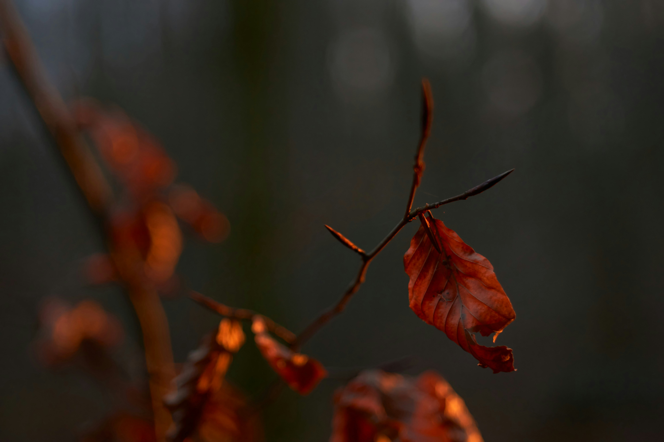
Okay, and how long is the hanging autumn leaf seen at (458, 293)? A rough figure will do.
7cm.

Let me know the depth of the forked branch seen at (399, 225). A rough figure will do.
16cm.

How wide do my fingers need to spread to hold the hanging autumn leaf seen at (458, 293)? A rough figure will do.
4cm.

Please tell me how long the branch tip seen at (487, 183) is. A rough figure will do.
2cm.

